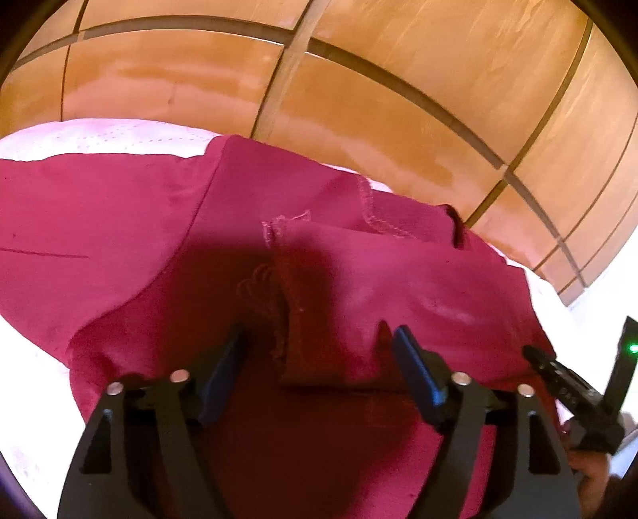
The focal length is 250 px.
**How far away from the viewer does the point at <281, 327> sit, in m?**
0.115 metres

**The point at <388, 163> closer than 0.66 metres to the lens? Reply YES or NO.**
YES

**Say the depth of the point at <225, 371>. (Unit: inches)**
3.3 inches

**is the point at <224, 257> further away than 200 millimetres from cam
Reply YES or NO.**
NO

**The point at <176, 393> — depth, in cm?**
6.2 centimetres

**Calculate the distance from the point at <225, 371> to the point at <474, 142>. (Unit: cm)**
42.5 centimetres

